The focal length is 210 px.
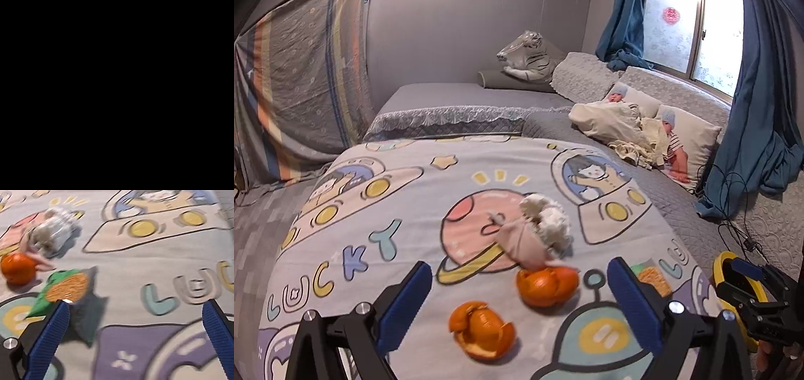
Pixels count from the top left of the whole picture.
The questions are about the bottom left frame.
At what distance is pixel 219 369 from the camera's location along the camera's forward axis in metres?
0.161

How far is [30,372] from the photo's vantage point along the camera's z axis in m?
0.071

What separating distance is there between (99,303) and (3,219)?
355 millimetres

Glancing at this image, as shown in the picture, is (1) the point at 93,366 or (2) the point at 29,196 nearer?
(1) the point at 93,366

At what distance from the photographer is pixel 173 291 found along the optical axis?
0.749ft

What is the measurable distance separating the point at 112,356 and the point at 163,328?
2.22 inches

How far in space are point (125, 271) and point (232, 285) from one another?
0.140 m

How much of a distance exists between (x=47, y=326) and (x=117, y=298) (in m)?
0.143

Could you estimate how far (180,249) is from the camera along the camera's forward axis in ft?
0.898

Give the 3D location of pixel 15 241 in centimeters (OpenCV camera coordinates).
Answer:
(-19.5, -7.5, 35.2)

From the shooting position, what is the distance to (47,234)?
0.296 metres

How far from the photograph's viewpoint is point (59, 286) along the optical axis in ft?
0.698

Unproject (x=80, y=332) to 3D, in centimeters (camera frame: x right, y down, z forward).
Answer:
(-3.6, 4.6, 19.3)

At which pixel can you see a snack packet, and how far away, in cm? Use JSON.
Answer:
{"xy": [65, 289], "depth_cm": 20.3}

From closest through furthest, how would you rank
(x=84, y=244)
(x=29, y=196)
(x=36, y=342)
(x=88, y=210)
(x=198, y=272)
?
1. (x=36, y=342)
2. (x=198, y=272)
3. (x=84, y=244)
4. (x=88, y=210)
5. (x=29, y=196)

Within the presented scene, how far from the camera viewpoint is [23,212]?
42.5 cm

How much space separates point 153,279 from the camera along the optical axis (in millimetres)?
245

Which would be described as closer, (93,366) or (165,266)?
(93,366)
